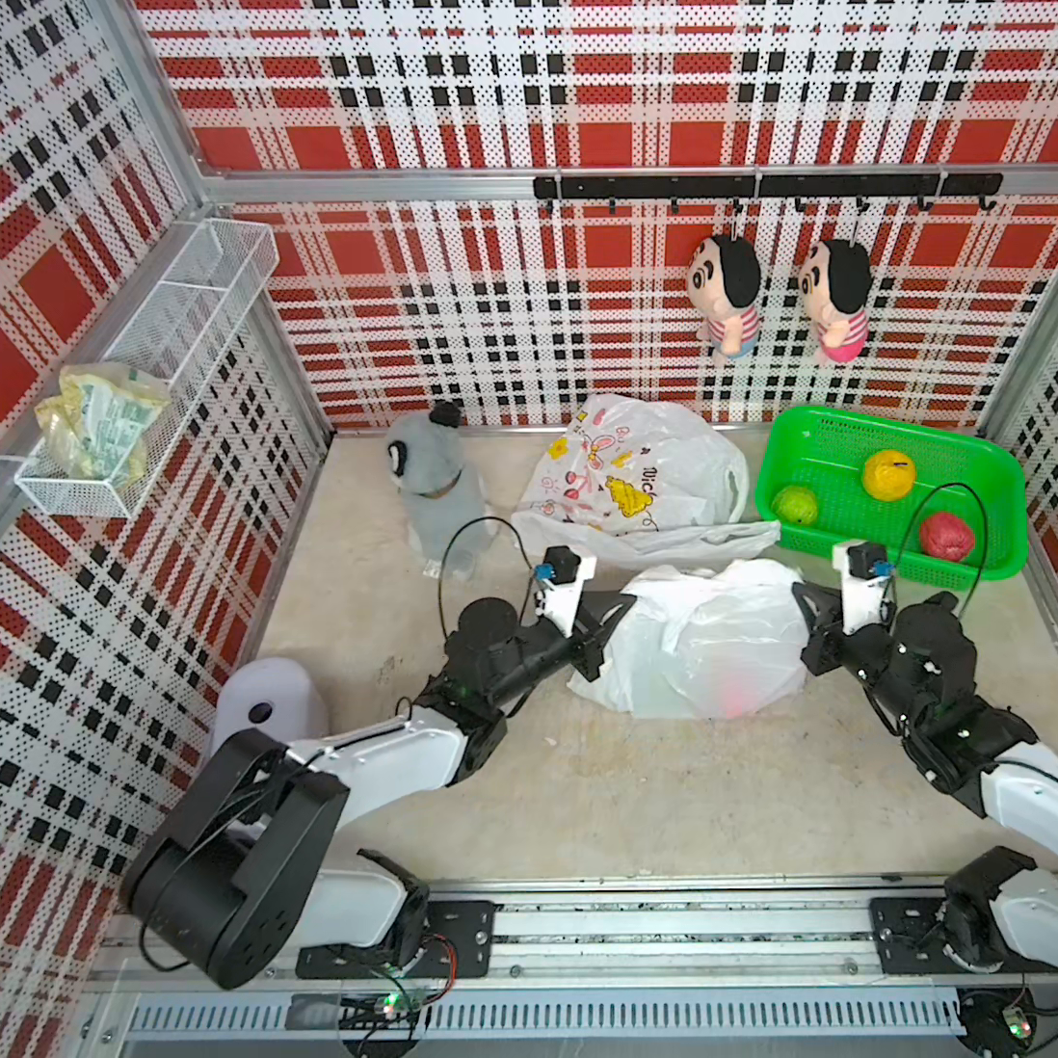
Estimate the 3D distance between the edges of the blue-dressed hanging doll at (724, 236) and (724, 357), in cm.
16.0
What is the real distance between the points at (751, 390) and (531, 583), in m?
0.69
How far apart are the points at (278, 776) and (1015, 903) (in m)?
0.62
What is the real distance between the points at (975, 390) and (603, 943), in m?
1.02
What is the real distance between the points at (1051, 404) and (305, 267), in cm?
115.7
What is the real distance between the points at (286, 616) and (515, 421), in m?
0.50
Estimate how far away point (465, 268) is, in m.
1.04
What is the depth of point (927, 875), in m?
0.80
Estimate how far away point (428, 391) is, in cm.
122.2
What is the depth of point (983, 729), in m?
0.62
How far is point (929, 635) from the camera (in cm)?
61.9
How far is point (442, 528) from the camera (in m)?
1.03
